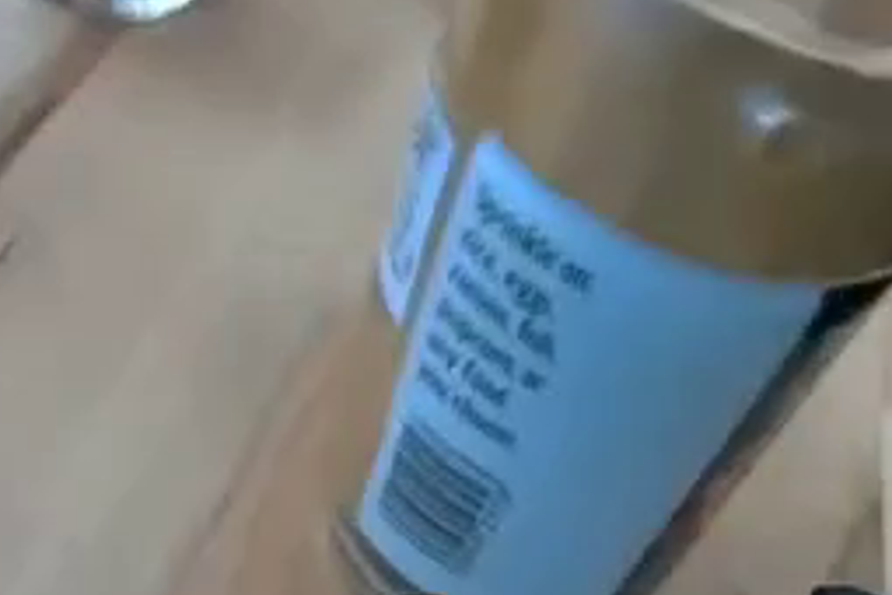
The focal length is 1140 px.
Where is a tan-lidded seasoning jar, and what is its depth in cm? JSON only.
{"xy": [757, 40], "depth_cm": 9.1}
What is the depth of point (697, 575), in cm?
19.9
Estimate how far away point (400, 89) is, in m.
0.26
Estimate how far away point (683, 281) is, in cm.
11.0
